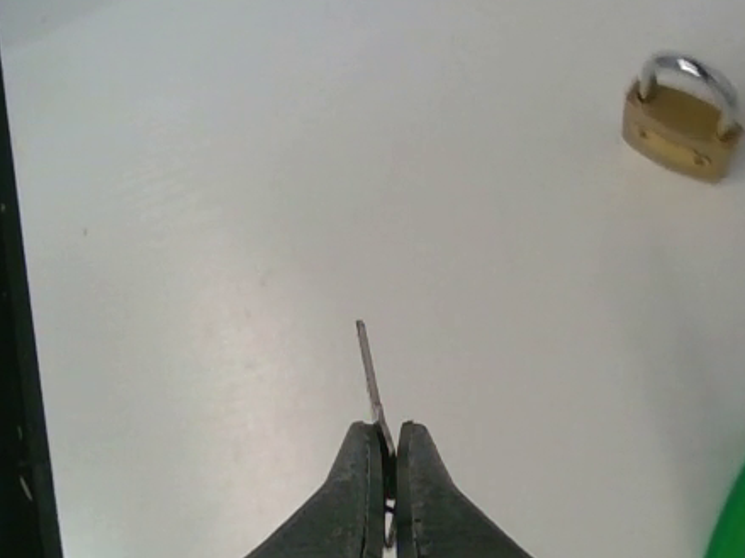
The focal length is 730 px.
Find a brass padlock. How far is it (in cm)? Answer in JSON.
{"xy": [681, 126], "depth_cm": 22.2}
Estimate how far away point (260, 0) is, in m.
0.302
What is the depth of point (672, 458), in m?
0.237
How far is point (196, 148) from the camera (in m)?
0.301
